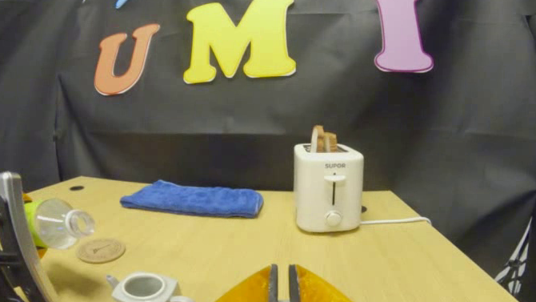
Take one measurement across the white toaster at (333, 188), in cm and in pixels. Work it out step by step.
Physical span ≈ 12.7 cm
Edge pixels: (293, 187), (361, 189)
Span in the image = sqrt((361 - 293)^2 + (189 - 187)^2) = 68 px
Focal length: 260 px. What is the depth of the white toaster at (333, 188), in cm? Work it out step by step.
Distance from the camera = focal length * physical span / span in the image = 260 * 12.7 / 68 = 48.6 cm
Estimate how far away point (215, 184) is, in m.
0.748
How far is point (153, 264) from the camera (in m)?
0.320
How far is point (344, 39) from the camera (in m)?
0.608
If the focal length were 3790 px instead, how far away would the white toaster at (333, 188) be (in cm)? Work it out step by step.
Distance from the camera = focal length * physical span / span in the image = 3790 * 12.7 / 68 = 707.8 cm
